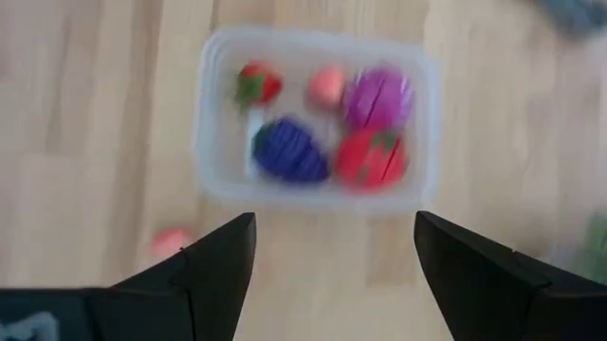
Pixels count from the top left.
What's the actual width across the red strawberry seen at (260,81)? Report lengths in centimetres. 3.5 centimetres
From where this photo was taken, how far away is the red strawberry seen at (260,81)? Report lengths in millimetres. 231 millimetres
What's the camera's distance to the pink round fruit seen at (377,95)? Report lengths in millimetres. 227 millimetres
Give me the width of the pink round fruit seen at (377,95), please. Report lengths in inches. 2.0 inches
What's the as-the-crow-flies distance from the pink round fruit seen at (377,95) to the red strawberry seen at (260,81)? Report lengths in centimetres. 8.8 centimetres
